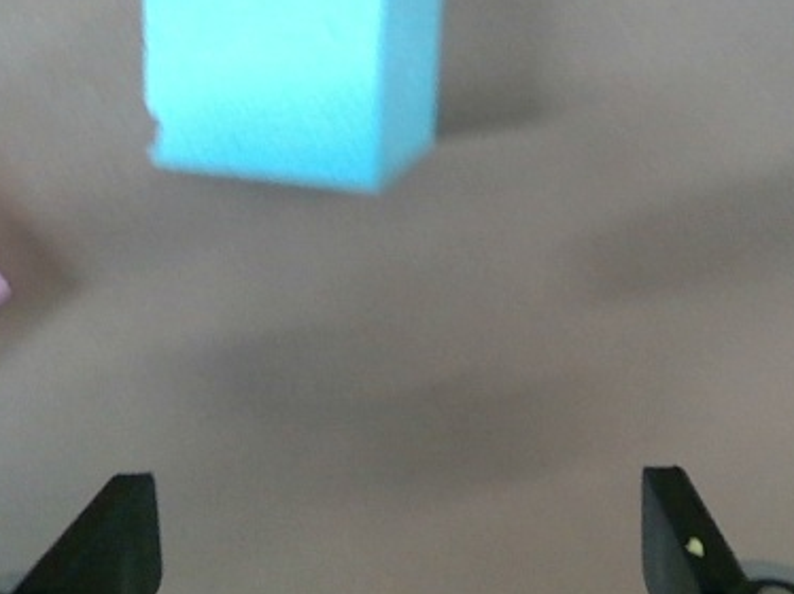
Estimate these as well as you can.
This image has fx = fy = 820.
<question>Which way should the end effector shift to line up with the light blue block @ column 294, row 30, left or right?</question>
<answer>left</answer>
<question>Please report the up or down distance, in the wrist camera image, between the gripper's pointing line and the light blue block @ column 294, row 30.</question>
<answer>up by 3.5in</answer>
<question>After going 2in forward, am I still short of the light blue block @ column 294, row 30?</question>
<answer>no</answer>
